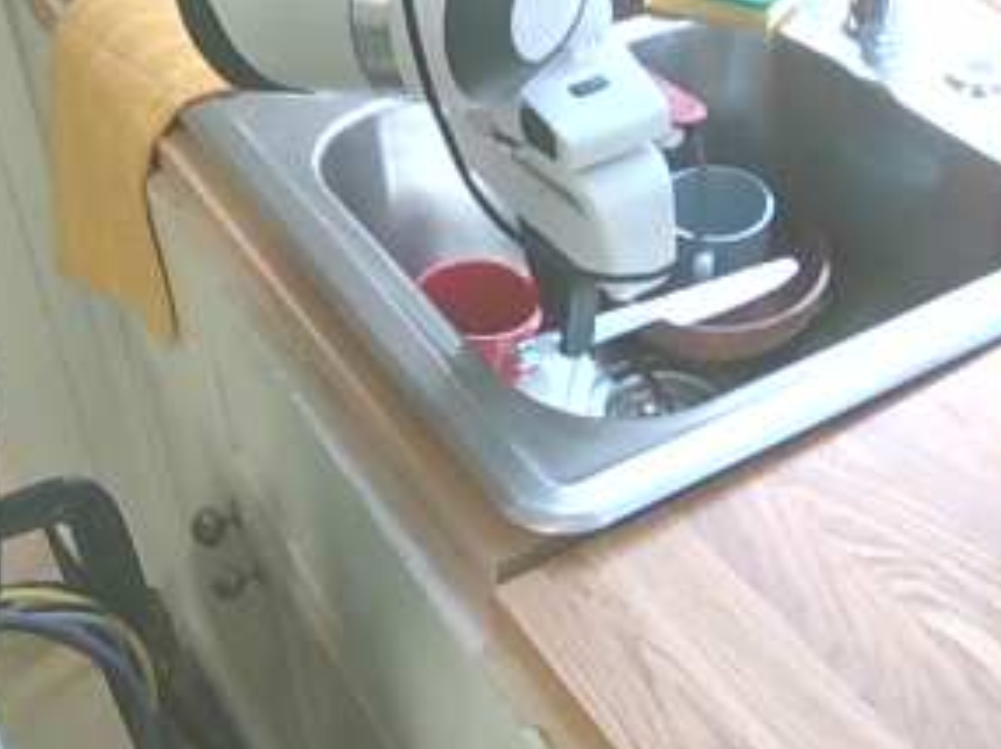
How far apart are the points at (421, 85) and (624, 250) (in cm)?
14.7
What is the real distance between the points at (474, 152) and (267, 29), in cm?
21.3
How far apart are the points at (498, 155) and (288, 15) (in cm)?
19.8
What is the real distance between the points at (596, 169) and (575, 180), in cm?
1.2
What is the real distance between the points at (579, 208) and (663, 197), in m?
0.045
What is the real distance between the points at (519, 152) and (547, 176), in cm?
3.0
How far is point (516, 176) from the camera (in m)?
0.775
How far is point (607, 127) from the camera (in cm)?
67.8
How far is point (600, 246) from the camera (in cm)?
70.4
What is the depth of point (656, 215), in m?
0.705
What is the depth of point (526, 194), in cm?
77.1
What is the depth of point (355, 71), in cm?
61.9
